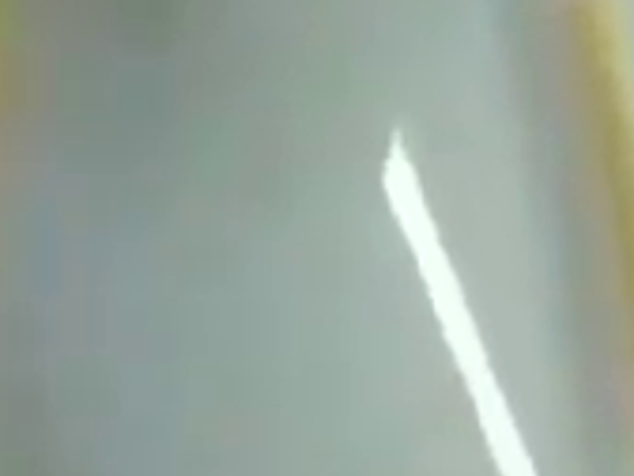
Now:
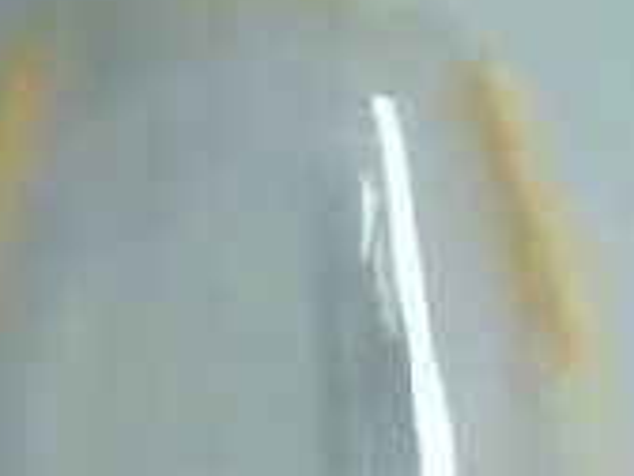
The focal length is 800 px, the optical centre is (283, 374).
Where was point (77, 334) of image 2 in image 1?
out of view
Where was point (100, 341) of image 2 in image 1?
out of view
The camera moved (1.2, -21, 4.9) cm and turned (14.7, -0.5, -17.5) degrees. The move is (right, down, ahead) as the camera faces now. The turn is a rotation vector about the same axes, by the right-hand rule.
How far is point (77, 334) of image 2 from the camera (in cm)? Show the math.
Match in image 1: out of view, so can't triangulate
Depth by eye ≈ 24.9 cm
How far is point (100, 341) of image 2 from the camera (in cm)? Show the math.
Match in image 1: out of view, so can't triangulate
Depth by eye ≈ 24.9 cm
